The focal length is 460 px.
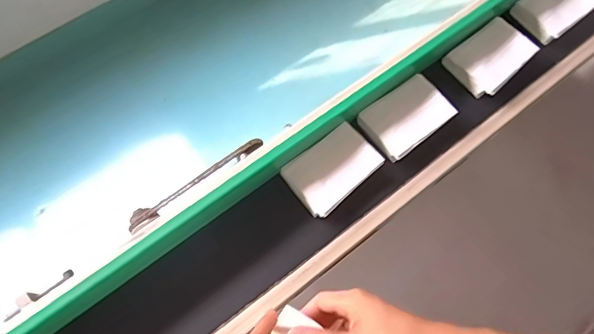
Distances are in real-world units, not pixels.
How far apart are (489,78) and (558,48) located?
150 millimetres

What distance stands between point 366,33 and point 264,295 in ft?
4.961

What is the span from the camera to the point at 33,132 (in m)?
1.931

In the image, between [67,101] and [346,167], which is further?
[67,101]

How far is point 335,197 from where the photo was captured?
0.531 metres

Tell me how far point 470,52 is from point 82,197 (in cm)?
204.9

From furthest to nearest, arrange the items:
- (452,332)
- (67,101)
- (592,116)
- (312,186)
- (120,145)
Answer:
(120,145) > (67,101) > (592,116) > (312,186) > (452,332)

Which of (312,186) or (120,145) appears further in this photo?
(120,145)

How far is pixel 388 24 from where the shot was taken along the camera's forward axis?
179.4 centimetres

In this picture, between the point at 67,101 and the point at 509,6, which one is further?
the point at 67,101

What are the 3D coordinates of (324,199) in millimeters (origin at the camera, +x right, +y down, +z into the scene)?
(31, 37, 529)

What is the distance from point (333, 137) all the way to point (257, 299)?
20.8 centimetres

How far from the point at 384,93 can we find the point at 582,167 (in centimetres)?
38.9

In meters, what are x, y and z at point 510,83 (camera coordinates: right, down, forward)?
(0.280, -0.110, 0.603)

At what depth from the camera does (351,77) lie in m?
2.185

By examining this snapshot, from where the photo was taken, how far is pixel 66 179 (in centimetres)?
210.0

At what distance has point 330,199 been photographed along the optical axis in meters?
0.530

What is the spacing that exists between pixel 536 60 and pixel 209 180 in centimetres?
48.2

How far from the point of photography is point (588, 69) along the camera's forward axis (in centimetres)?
73.6

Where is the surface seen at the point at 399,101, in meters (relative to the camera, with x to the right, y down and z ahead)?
(0.129, -0.083, 0.579)

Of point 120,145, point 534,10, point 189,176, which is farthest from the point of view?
point 189,176

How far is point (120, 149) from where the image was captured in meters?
2.210

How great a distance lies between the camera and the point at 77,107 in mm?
1985
